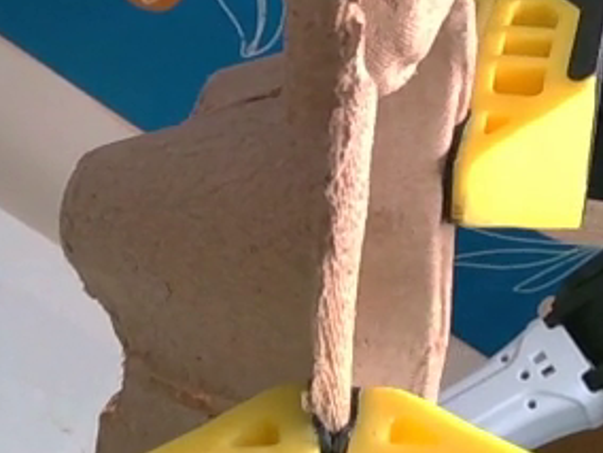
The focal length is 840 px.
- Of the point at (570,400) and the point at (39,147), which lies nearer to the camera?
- It's the point at (570,400).
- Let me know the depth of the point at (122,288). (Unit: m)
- About 0.126 m from the camera.
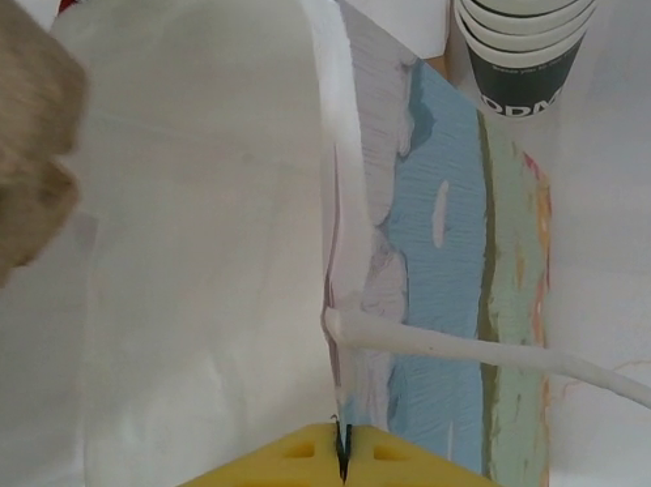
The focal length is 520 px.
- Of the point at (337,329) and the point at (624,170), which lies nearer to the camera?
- It's the point at (337,329).
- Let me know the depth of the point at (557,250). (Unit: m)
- About 0.379 m from the camera.
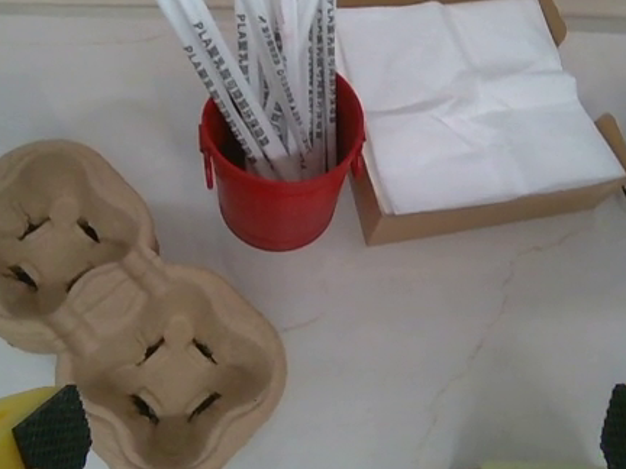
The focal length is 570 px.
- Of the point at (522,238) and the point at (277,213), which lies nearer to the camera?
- It's the point at (277,213).
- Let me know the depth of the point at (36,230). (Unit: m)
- About 0.359 m from the camera.
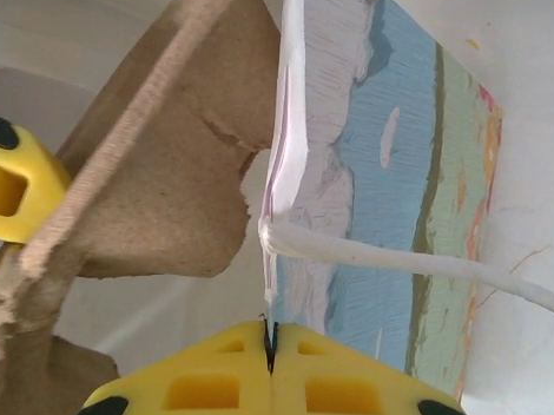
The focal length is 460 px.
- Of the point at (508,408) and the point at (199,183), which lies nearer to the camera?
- It's the point at (199,183).
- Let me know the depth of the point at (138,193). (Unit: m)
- About 0.091 m from the camera.
